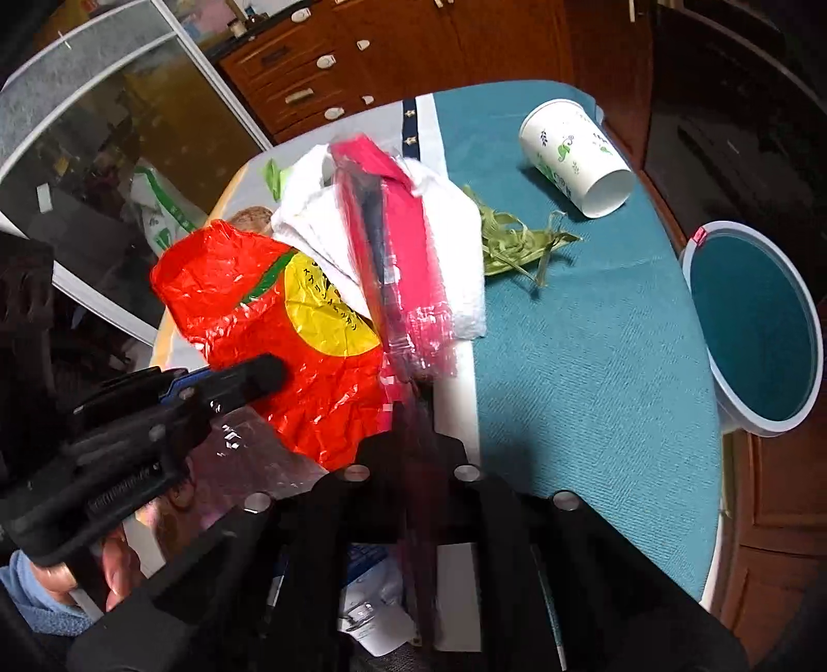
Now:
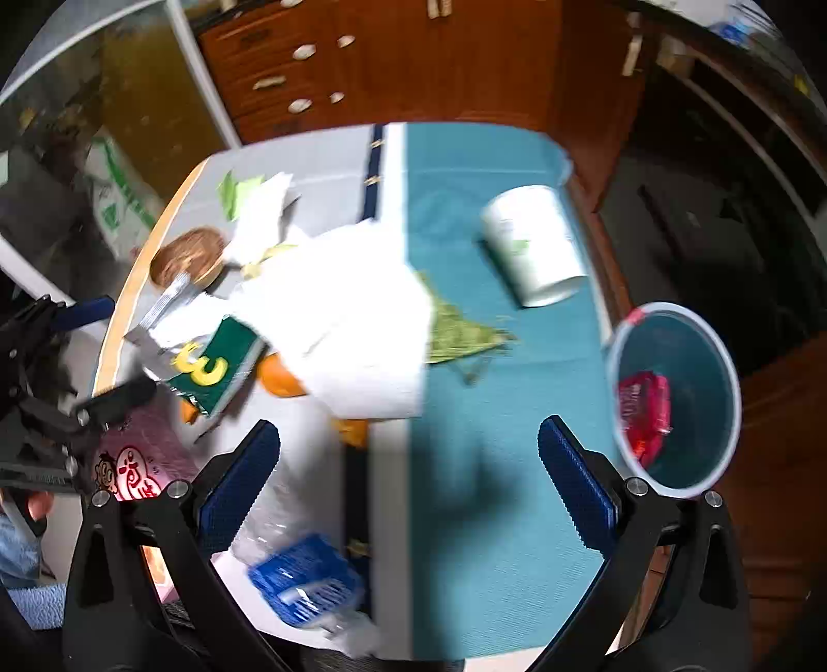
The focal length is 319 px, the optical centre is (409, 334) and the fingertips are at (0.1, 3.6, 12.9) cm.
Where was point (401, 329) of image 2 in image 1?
[452, 236]
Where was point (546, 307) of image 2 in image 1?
[605, 215]
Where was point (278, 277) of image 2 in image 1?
[324, 209]
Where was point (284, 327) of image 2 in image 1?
[333, 253]
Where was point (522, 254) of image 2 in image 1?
[567, 158]
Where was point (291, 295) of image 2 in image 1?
[337, 220]
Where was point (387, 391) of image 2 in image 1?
[449, 302]
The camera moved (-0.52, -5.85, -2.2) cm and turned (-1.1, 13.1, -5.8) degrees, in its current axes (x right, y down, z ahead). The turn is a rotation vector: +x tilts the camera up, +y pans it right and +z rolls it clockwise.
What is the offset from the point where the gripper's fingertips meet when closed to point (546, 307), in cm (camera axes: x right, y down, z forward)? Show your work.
In image 1: (605, 215)
Lens distortion: too large to triangulate
Depth by eye ≈ 25.1 cm
Right of the camera ≈ 11.6 cm
Down from the camera ≈ -2.3 cm
From the fingertips = (right, down, depth) − fingertips = (11.6, -2.3, 25.1) − (0.1, 3.6, 12.9) = (11.5, -5.9, 12.2) cm
Between the fingers? no
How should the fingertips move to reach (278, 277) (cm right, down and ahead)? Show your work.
In image 1: (324, 209)
Lens distortion: too large to triangulate
Depth by eye ≈ 20.1 cm
Right of the camera ≈ -8.9 cm
Down from the camera ≈ -3.8 cm
From the fingertips = (right, down, depth) − fingertips = (-8.9, -3.8, 20.1) − (0.1, 3.6, 12.9) = (-9.0, -7.4, 7.2) cm
Between the fingers? no
